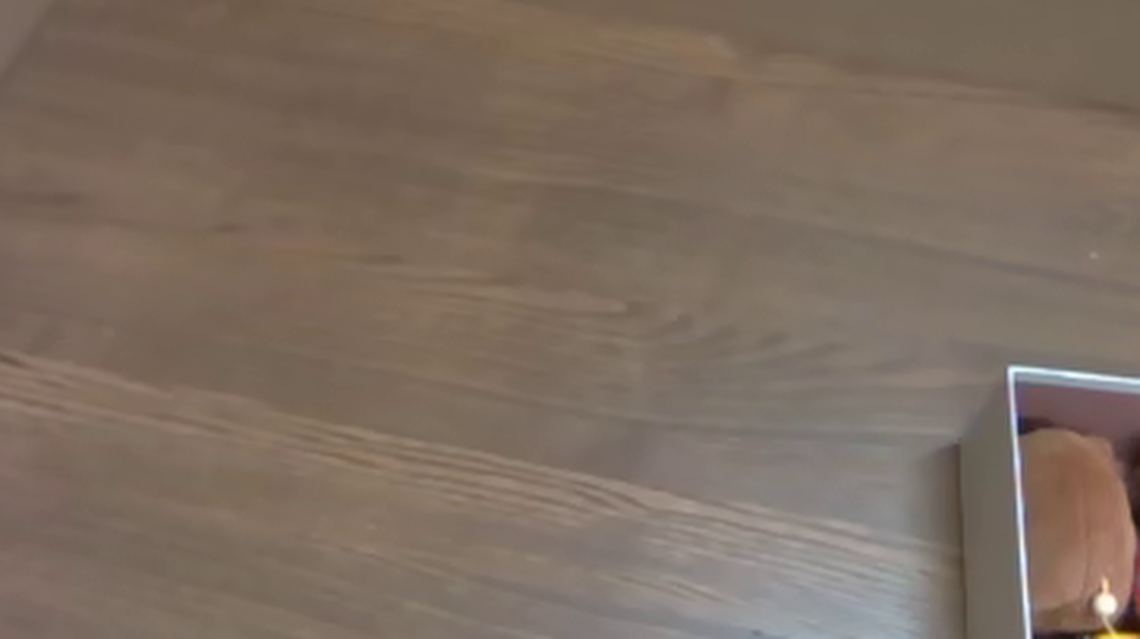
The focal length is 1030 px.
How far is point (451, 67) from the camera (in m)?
0.735
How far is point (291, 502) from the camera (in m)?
0.572
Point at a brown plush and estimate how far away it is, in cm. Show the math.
Location: (1078, 536)
Edge pixels: (1073, 434), (1086, 632)
Span in the image = √((1086 − 1073)² + (632 − 434)²) = 198 px
Actual span ≈ 10.0 cm
Distance = focal length × actual span ÷ span in the image = 1030 × 10.0 ÷ 198 = 52.0 cm
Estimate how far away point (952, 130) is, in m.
0.733
